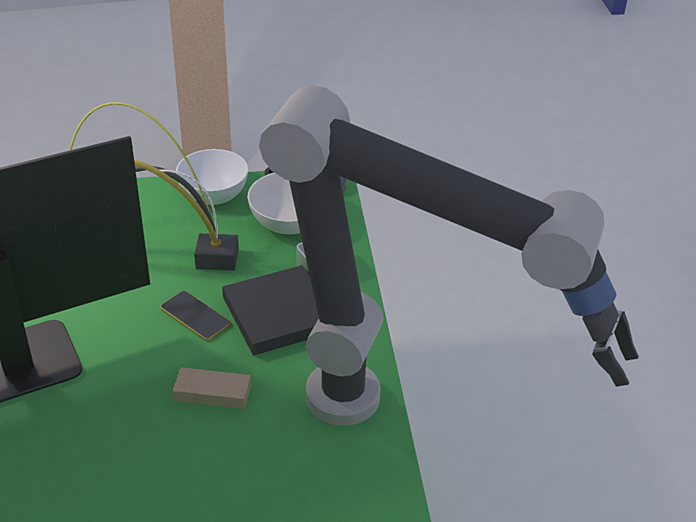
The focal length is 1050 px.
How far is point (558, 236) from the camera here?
5.034 feet

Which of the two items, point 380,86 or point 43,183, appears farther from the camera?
point 380,86

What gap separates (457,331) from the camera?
3159 millimetres

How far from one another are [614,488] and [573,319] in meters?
0.63

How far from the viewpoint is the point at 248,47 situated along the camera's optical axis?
4.42 meters

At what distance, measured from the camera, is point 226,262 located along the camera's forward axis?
2.22m

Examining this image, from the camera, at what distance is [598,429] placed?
2883 mm

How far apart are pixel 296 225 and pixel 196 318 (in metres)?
0.31

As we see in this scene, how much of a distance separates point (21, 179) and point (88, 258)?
22.3 cm

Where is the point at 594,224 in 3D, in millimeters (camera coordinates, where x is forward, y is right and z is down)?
(1582, 371, -55)

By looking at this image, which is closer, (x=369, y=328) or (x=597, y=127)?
(x=369, y=328)

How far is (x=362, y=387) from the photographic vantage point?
1.92 metres

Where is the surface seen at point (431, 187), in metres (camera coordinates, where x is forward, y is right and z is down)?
(1.571, 0.125, -0.110)

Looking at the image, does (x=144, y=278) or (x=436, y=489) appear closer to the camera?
(x=144, y=278)

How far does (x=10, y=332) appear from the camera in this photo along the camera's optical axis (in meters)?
1.92

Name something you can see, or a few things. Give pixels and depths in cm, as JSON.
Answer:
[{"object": "box", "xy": [212, 388], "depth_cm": 194.5}, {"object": "phone", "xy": [196, 315], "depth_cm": 211.9}]

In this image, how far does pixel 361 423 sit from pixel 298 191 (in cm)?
50.5

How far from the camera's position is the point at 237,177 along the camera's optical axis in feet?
8.03
